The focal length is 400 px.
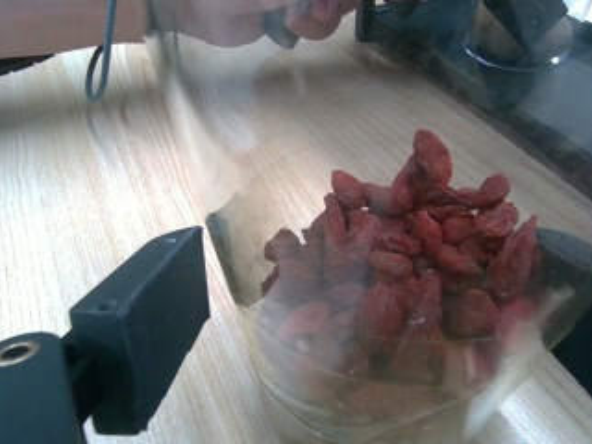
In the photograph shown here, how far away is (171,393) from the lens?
119 millimetres

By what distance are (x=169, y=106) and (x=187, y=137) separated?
0.036 m

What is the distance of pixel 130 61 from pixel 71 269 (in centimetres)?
17.7

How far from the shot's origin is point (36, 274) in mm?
155

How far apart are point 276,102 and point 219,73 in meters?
0.039

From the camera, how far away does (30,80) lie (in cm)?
26.8

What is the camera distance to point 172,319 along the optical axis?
7.7 centimetres

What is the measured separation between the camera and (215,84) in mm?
232

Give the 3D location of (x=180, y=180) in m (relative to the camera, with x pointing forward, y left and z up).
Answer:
(0.187, 0.052, 0.019)

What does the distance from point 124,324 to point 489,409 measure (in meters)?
0.097

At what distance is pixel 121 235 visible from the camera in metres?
0.165

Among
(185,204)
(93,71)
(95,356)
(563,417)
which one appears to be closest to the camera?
(95,356)

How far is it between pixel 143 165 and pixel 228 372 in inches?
4.58

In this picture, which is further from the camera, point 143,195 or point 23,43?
point 23,43

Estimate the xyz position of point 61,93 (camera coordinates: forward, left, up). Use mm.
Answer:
(252, 139, 77)

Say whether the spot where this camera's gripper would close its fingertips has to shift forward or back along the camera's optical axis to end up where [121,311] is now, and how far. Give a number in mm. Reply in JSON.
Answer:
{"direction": "back", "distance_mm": 50}

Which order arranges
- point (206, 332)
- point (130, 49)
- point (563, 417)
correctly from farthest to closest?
1. point (130, 49)
2. point (206, 332)
3. point (563, 417)

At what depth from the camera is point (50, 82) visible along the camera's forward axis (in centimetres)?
26.3

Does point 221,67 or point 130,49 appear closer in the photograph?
point 221,67

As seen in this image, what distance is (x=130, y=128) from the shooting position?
0.722ft

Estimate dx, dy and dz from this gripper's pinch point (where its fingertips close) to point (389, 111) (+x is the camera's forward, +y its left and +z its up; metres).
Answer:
(0.102, -0.032, 0.066)

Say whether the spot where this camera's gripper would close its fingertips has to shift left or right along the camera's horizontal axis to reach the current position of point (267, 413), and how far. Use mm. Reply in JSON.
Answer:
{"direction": "left", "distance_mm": 26}

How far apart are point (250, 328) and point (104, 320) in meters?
0.067

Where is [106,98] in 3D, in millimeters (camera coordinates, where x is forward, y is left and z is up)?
(244, 110, 72)

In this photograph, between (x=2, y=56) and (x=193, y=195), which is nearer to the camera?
(x=193, y=195)

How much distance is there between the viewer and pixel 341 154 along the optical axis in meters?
0.191

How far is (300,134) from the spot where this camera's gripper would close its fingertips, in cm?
10.7
